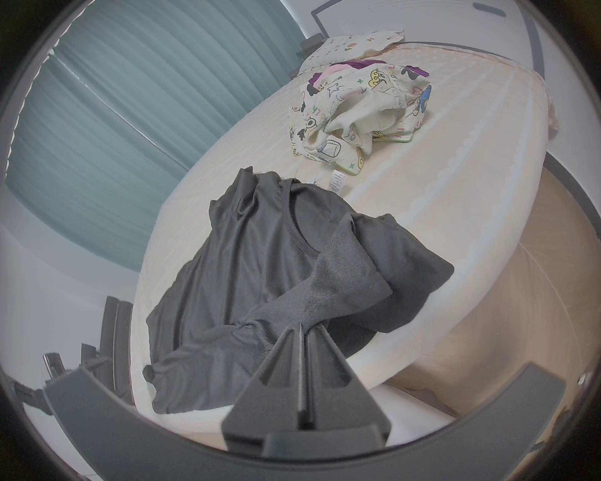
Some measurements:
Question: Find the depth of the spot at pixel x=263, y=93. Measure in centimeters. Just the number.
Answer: 113.5

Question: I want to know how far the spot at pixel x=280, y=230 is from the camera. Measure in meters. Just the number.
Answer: 0.220

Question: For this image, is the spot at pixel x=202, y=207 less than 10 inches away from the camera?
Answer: Nope.

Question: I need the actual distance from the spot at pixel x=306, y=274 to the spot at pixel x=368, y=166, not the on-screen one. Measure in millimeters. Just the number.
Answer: 176

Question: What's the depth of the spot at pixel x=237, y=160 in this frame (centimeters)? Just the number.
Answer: 49.1

